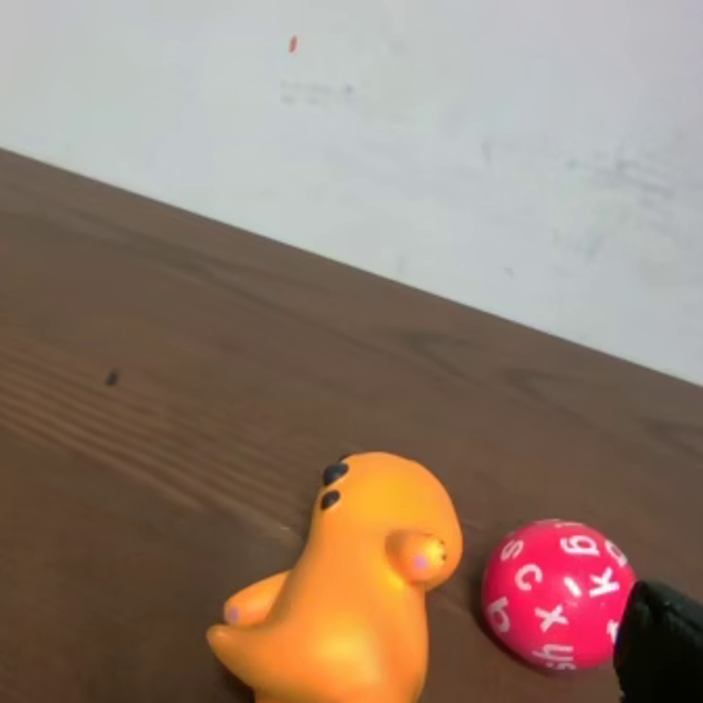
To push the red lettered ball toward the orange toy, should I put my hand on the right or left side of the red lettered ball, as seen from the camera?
right
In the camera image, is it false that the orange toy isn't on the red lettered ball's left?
yes
